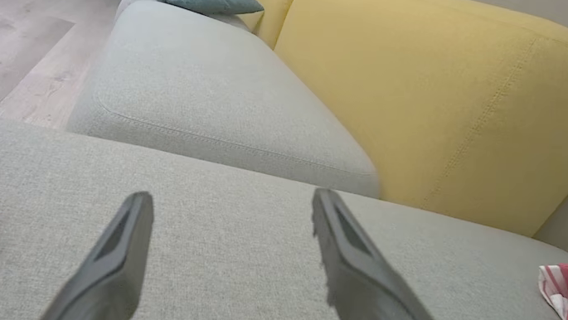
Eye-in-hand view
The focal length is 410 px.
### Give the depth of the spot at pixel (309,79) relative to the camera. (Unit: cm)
128.0 cm

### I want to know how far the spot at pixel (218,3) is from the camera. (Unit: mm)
1651 mm

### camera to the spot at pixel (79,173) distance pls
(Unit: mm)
341 mm

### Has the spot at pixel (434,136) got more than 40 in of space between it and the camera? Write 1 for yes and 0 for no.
0

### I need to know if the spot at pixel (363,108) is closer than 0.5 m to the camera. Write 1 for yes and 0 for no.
0

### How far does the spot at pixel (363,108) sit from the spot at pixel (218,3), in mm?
968 mm

